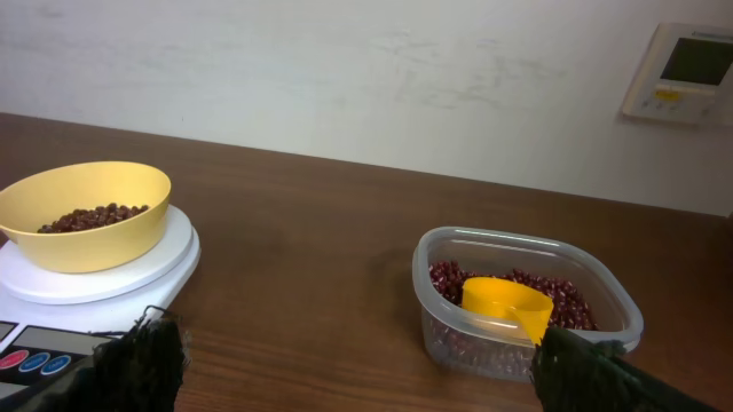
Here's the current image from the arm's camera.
**Tell me the distance between the camera and point (238,113).
[1] 95.7 centimeters
[2] 151.1 centimeters
[3] 238.4 centimeters
[4] 60.7 centimeters**
[4] 60.7 centimeters

**Guess how far point (210,96) is from the lens.
[1] 59.8 centimeters
[2] 232.5 centimeters
[3] 458.6 centimeters
[4] 117.9 centimeters**
[1] 59.8 centimeters

**Checking: how far is point (430,389) from my camera right now?
[1] 27.3 centimeters
[2] 104.4 centimeters
[3] 53.4 centimeters
[4] 14.0 centimeters**
[1] 27.3 centimeters

